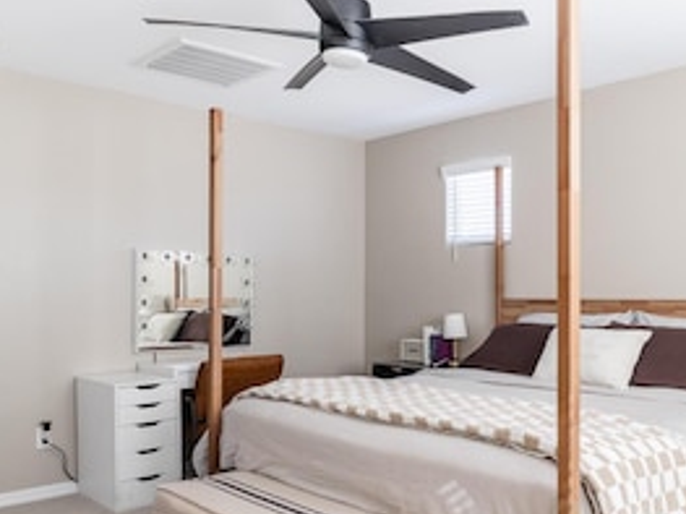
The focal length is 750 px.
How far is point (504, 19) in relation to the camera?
257cm

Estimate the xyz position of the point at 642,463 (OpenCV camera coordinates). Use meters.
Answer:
(0.94, 0.65, 2.19)

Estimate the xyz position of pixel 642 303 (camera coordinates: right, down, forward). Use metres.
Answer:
(1.72, 0.27, 4.04)

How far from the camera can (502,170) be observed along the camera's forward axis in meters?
4.96

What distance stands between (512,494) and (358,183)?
4.27 m

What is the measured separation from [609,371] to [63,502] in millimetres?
3166

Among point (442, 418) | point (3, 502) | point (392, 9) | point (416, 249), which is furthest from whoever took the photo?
point (416, 249)

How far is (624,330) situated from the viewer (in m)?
3.72

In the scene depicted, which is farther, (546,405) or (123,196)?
(123,196)

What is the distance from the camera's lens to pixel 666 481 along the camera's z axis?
2235 millimetres

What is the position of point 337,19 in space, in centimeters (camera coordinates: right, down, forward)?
(0, -82, 268)

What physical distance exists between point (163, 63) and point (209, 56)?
1.05 feet

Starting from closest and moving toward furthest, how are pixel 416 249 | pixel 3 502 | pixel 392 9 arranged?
pixel 392 9
pixel 3 502
pixel 416 249

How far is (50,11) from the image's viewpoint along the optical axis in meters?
3.66

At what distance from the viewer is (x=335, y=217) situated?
6.00m

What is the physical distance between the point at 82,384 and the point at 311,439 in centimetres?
228

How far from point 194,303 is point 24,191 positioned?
1207 millimetres

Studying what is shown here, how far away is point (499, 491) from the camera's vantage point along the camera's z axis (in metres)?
2.13

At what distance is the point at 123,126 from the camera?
4.97m

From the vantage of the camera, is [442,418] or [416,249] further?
[416,249]

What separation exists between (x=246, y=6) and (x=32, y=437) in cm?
278

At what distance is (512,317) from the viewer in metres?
4.79

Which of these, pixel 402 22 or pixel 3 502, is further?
pixel 3 502
